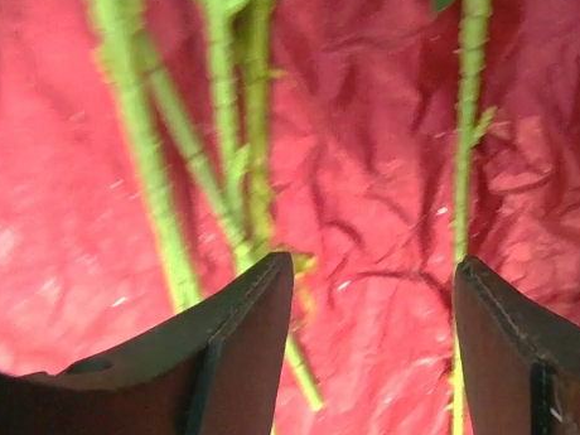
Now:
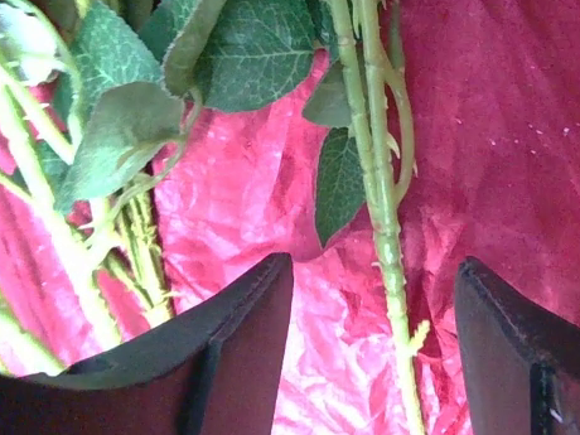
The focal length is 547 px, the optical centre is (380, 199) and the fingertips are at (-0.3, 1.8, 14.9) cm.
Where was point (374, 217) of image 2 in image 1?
[467, 2]
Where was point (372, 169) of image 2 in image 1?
out of view
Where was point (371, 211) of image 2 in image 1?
out of view
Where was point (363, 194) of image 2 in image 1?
out of view
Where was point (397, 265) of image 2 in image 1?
[480, 49]
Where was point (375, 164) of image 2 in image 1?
out of view
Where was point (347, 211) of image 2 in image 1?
out of view
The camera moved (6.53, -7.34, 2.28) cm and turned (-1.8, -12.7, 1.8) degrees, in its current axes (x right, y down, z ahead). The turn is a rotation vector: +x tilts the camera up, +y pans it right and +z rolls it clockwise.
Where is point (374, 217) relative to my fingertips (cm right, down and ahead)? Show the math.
Match in image 1: (467, 2)
Lens distortion: small
With the camera's turn undone = (467, 2) rotated by (1.8, 12.7, -1.8) degrees = (593, -36)
Disparity in y = -36 − 217 = -253 px
Pixels from centre = -36 − 199 = -235 px
Depth = (focal length × move down − pixels from centre × move ahead) / disparity = (547 × (-7.34) − (-235) × 2.28) / (-253) = (-4014.98 − (-535.8)) / (-253) = -3479.18 / (-253) = 13.8 cm
Right of the camera = (x − centre x) × depth / focal length = (374 − 380) × 13.8 / 547 = -0.2 cm
Down from the camera = (y − centre y) × depth / focal length = (217 − 199) × 13.8 / 547 = 0.5 cm
From the fingertips = (right, down, depth) − fingertips = (-0.2, 0.5, 13.8) − (-0.3, 1.8, 14.9) = (0.1, -1.3, -1.1) cm
Would the fingertips close on that exact spot? no
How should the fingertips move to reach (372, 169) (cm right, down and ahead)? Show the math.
Match in image 1: out of view, so can't triangulate
Depth by eye ≈ 13.1 cm
Right of the camera = (x − centre x) × depth / focal length = (372 − 380) × 13.1 / 547 = -0.2 cm
Down from the camera = (y − centre y) × depth / focal length = (169 − 199) × 13.1 / 547 = -0.7 cm
From the fingertips = (right, down, depth) − fingertips = (-0.2, -0.7, 13.1) − (-0.3, 1.8, 14.9) = (0.1, -2.5, -1.8) cm
Would the fingertips close on that exact spot? no
